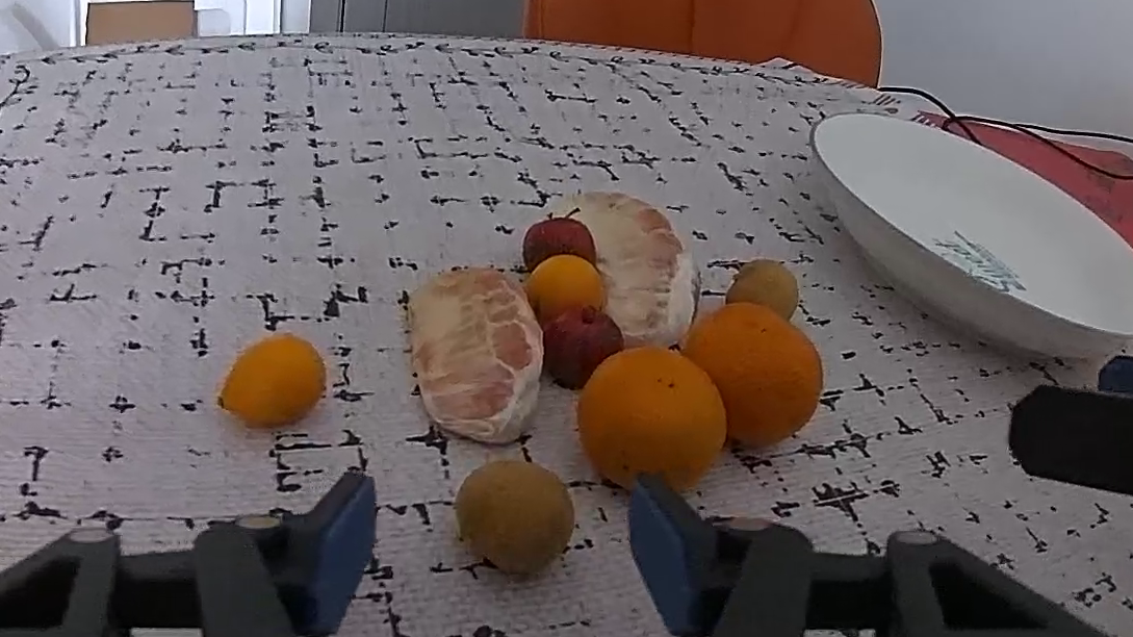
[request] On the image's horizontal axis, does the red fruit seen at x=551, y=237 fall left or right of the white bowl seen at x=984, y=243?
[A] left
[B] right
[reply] [A] left
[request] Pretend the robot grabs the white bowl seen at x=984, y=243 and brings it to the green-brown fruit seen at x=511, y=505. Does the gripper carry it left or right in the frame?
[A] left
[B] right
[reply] [A] left
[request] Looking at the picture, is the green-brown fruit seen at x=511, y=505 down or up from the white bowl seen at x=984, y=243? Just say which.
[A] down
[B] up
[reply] [A] down
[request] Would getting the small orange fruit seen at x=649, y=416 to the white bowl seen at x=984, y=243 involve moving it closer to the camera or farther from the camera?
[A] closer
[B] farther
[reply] [B] farther
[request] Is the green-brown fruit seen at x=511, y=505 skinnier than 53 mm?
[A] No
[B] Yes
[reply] [B] Yes
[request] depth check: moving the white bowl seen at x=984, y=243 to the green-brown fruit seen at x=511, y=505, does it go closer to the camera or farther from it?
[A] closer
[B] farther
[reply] [A] closer
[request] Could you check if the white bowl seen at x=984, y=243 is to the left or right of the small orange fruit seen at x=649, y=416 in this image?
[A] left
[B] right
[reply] [B] right
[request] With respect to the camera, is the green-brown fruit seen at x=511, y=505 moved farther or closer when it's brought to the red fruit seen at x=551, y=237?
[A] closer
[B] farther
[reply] [B] farther
